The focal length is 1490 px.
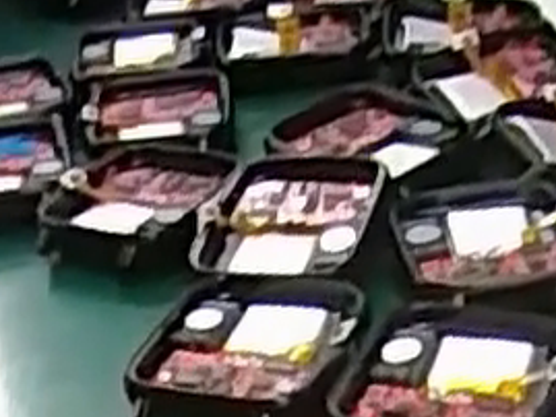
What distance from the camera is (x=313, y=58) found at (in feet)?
1.329

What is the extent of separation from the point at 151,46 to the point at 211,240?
0.125 m

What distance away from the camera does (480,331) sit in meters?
0.269

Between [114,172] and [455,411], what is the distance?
12.4cm

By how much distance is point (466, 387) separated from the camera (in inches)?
10.13

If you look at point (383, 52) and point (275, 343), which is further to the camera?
point (383, 52)

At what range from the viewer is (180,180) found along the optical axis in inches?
13.33

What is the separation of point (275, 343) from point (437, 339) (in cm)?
3.0

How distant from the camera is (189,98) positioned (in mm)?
387

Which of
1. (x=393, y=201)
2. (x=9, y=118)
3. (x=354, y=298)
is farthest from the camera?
(x=9, y=118)

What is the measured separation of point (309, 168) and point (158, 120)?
0.195 ft

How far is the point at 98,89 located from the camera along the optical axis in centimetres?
39.3

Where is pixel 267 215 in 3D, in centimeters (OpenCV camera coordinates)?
(-0.2, 0.2, 31.8)

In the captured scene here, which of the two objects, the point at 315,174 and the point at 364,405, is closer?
the point at 364,405

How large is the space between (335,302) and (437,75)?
0.112 meters

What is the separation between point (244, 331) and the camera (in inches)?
10.96

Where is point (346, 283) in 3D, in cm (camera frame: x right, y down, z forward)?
(1.3, 1.4, 28.3)

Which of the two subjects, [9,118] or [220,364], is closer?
[220,364]

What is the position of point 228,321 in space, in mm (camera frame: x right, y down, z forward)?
(-9, 21, 282)

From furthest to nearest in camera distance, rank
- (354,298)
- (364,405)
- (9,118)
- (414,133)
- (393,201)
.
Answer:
(9,118)
(414,133)
(393,201)
(354,298)
(364,405)

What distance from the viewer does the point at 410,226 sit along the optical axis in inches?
12.06

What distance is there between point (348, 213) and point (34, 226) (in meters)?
0.073

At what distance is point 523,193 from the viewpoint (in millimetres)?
313
